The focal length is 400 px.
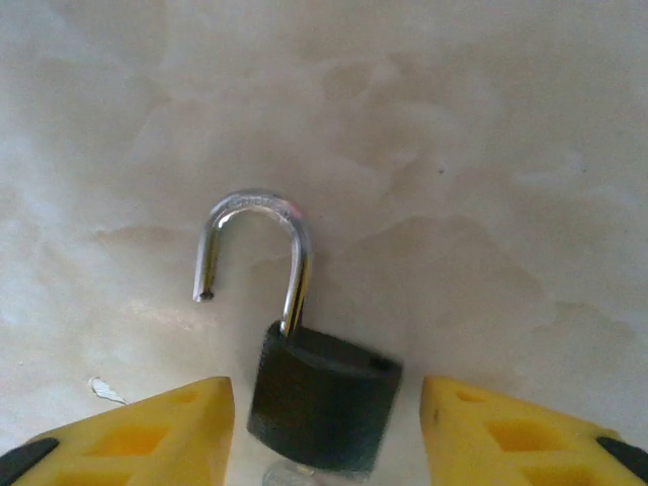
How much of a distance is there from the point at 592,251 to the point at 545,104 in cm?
3.2

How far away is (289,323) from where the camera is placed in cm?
9.4

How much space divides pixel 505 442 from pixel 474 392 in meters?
0.011

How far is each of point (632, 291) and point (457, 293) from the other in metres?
0.037

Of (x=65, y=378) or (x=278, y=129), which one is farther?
(x=65, y=378)

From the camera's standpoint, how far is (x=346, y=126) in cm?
8.3

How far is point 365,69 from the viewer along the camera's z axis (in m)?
0.080

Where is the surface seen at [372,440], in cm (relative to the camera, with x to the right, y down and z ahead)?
(1.1, 4.6, 9.3)

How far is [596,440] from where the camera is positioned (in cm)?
6.3

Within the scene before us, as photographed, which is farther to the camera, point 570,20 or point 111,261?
point 111,261

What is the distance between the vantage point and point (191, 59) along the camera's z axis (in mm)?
83

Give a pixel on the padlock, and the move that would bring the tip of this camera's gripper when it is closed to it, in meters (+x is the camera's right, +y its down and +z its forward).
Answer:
(322, 397), offset (-0.001, -0.003, -0.007)

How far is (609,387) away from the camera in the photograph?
91 millimetres

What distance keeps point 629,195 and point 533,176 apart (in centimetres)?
1.9

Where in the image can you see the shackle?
(255,200)

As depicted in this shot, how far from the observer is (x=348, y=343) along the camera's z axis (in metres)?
0.095

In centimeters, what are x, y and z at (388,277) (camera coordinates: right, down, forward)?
(1.5, 0.7, 9.1)

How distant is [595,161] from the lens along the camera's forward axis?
0.258ft
